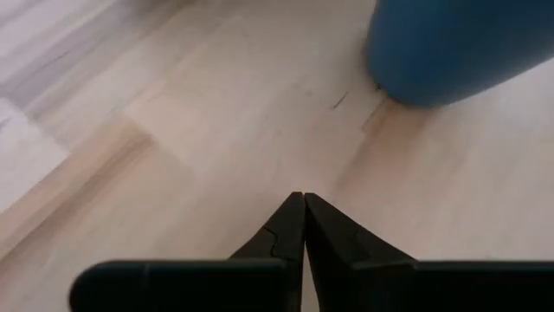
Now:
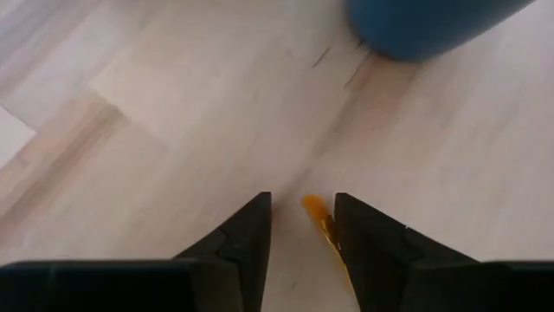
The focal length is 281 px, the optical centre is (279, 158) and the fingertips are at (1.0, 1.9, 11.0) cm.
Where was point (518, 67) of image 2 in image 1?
[521, 120]
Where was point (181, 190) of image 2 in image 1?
[205, 216]
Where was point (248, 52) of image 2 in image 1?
[272, 91]
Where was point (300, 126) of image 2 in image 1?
[320, 162]
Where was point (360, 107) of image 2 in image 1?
[376, 147]
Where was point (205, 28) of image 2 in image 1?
[234, 66]
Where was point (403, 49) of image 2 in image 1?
[418, 95]
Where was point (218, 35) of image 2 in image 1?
[246, 74]
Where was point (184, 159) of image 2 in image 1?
[210, 186]
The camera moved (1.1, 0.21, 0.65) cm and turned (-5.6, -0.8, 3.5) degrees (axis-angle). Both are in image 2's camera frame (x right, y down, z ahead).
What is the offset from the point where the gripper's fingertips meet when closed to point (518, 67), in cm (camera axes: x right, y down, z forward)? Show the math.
In image 1: (521, 120)
Lens distortion: small
With the camera's turn undone = (521, 120) rotated by (5.6, 0.8, -3.5) degrees = (529, 75)
Disparity in x = 529 - 518 = 11 px
Pixels from centre = 529 - 279 = 250 px
Depth = (focal length * move right - pixels from centre * move ahead) / disparity = (281 * 1.1 - 250 * 0.65) / 11 = (309.1 - 162.5) / 11 = 146.6 / 11 = 13.3 cm
Right of the camera: about 11.5 cm
Down from the camera: about -4.4 cm
Offset = (right, down, depth) - fingertips = (11.5, -4.4, 13.3) - (1.0, 1.9, 11.0) = (10.5, -6.3, 2.3) cm
Would the fingertips close on that exact spot? no
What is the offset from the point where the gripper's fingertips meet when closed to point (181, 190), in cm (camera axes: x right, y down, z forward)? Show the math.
In image 1: (205, 216)
Lens distortion: small
With the camera's turn undone = (205, 216) rotated by (5.6, 0.8, -3.5) degrees = (213, 192)
Disparity in x = 213 - 181 = 32 px
Pixels from centre = 213 - 279 = -66 px
Depth = (focal length * move right - pixels from centre * move ahead) / disparity = (281 * 1.1 - (-66) * 0.65) / 32 = (309.1 - (-42.9)) / 32 = 352 / 32 = 11.0 cm
Right of the camera = (x - centre x) * depth / focal length = (181 - 279) * 11.0 / 281 = -3.8 cm
Down from the camera = (y - centre y) * depth / focal length = (190 - 158) * 11.0 / 281 = 1.3 cm
Offset = (right, down, depth) - fingertips = (-3.8, 1.3, 11.0) - (1.0, 1.9, 11.0) = (-4.8, -0.6, 0.0) cm
Would the fingertips close on that exact spot? maybe
